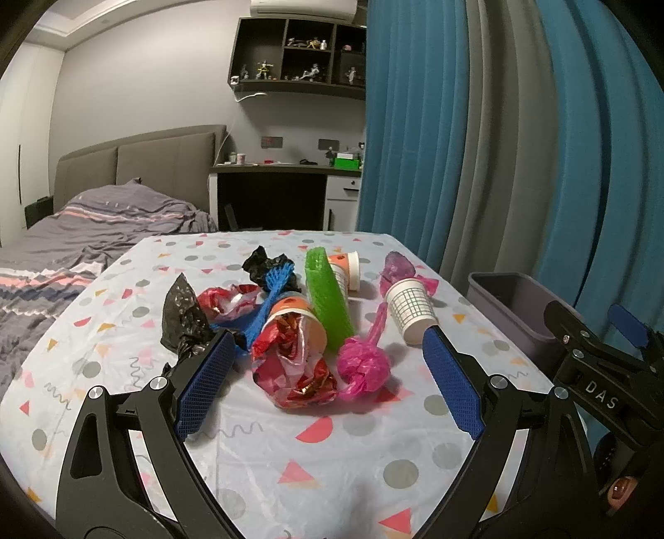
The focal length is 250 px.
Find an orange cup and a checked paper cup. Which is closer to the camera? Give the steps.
Orange cup: at (311, 323), depth: about 25.7 cm
Checked paper cup: at (413, 311), depth: about 32.0 cm
Comparison: 25.7 < 32.0
Closer to the camera: orange cup
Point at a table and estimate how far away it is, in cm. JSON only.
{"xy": [332, 456], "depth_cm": 17.6}
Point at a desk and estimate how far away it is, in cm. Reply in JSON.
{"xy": [274, 195], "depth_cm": 169.1}
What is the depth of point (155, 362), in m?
0.240
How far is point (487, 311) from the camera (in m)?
0.396
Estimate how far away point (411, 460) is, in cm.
17.0
